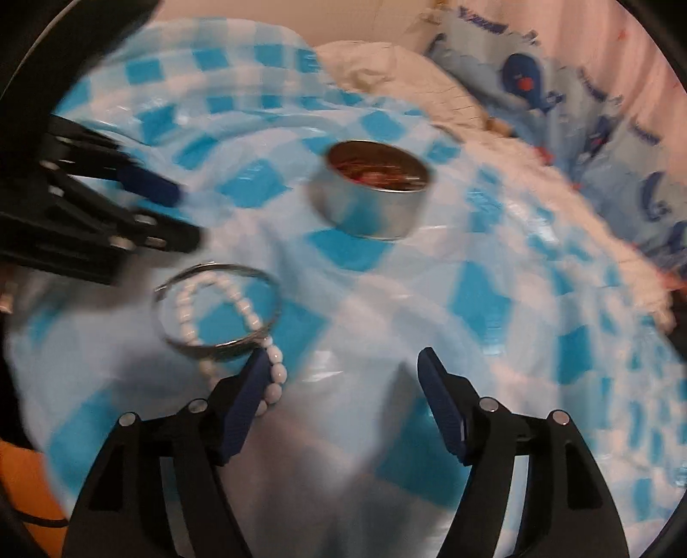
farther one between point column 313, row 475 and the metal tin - The metal tin.
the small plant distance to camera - Not in this picture.
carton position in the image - Not in view.
